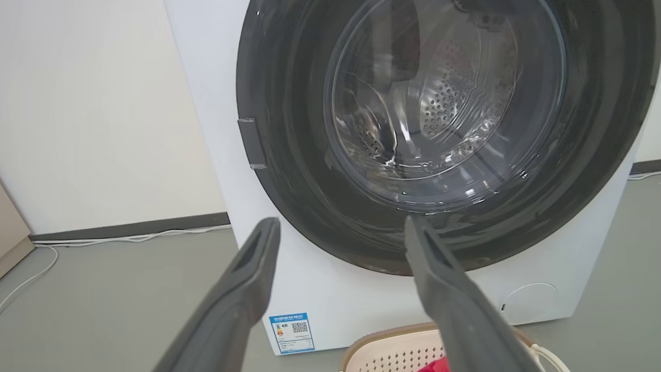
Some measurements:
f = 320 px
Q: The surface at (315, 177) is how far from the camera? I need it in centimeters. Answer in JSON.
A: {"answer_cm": 43.3}
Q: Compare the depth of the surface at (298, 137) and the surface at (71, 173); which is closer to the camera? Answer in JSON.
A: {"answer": "surface at (298, 137)"}
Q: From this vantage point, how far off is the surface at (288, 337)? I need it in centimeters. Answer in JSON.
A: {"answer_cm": 61.9}
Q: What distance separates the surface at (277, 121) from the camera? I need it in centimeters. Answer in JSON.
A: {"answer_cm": 39.2}
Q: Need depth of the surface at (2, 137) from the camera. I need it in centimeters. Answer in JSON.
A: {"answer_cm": 109.6}
